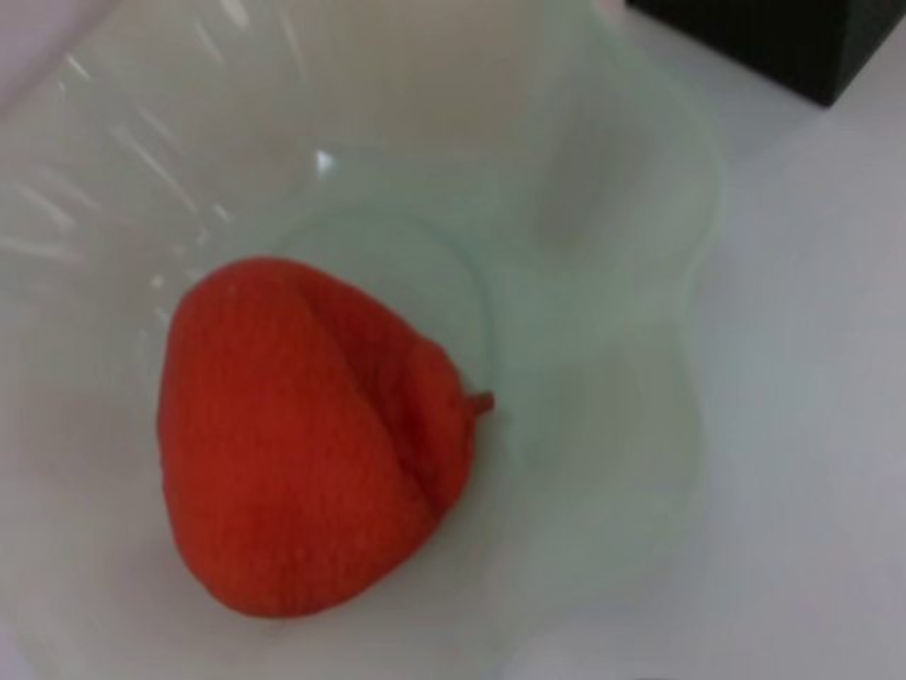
What distance is there between the orange at (305, 431) and the fruit plate at (624, 269)? [metres]
0.086
Does the orange have a width larger than 0.05 m? (yes/no)
yes
